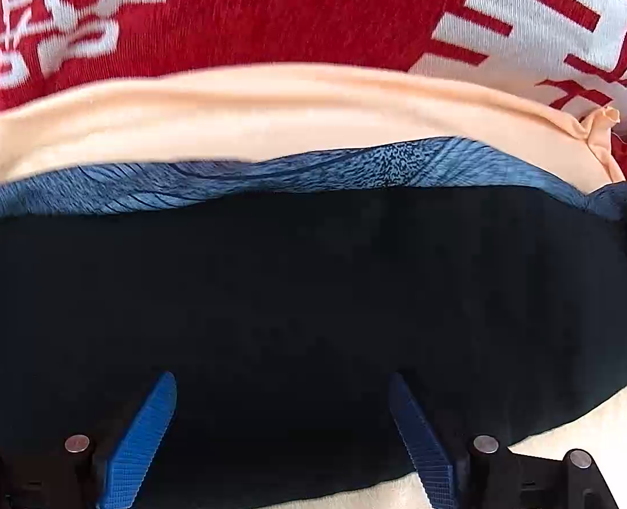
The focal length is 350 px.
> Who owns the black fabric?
The photo can't tell.
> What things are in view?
Black, patterned blue, peach, and red and white fabrics lie on a pale surface, with two blue-padded gripper fingers in front.
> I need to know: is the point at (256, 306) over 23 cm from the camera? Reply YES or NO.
NO
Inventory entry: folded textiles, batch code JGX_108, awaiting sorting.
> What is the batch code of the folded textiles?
The batch code is JGX_108.
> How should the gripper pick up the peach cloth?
Pinch a fold gently and lift slowly.
